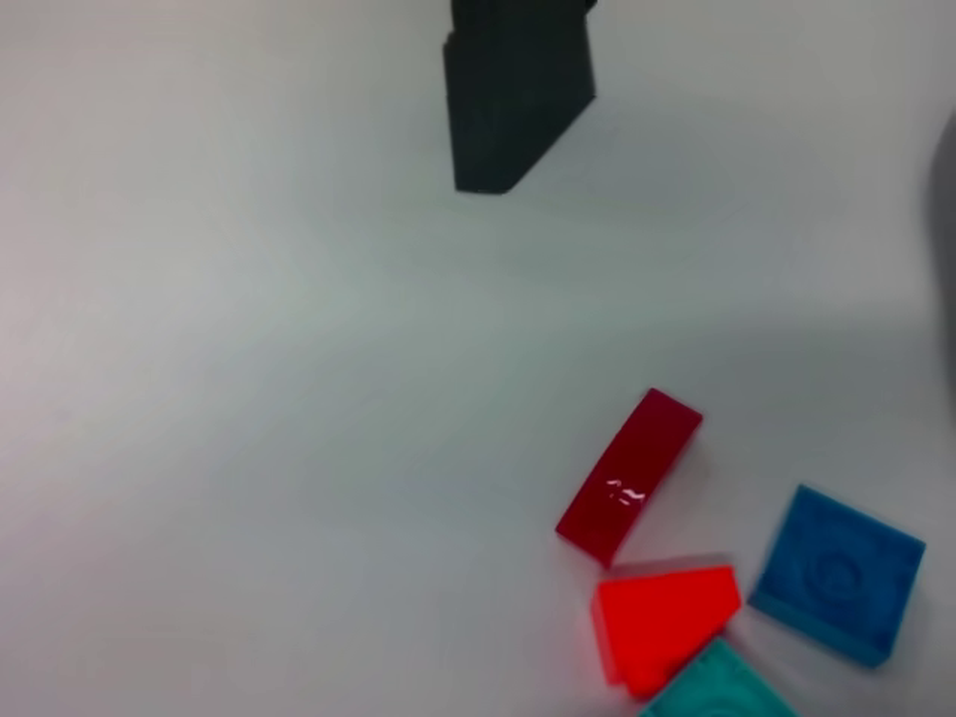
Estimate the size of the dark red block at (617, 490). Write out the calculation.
Physical size ≈ 4.6 cm
Edges: (581, 547), (676, 400)
Apparent size = √((676 − 581)² + (547 − 400)²) = 175 px
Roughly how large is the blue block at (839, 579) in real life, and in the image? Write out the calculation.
Physical size ≈ 3.3 cm
Edges: (812, 638), (870, 517)
Apparent size = √((870 − 812)² + (638 − 517)²) = 134 px
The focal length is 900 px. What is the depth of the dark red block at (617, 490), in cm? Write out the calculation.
Depth = focal length × physical size ÷ apparent size = 900 × 4.6 ÷ 175 = 23.7 cm
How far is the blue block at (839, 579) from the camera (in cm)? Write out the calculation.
Depth = focal length × physical size ÷ apparent size = 900 × 3.3 ÷ 134 = 22.2 cm
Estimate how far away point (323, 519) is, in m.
0.228
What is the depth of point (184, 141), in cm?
30.2
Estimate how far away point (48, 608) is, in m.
0.215
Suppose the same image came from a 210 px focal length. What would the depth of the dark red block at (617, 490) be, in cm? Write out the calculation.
Depth = focal length × physical size ÷ apparent size = 210 × 4.6 ÷ 175 = 5.5 cm
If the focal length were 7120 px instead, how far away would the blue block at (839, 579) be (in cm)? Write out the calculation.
Depth = focal length × physical size ÷ apparent size = 7120 × 3.3 ÷ 134 = 175.3 cm
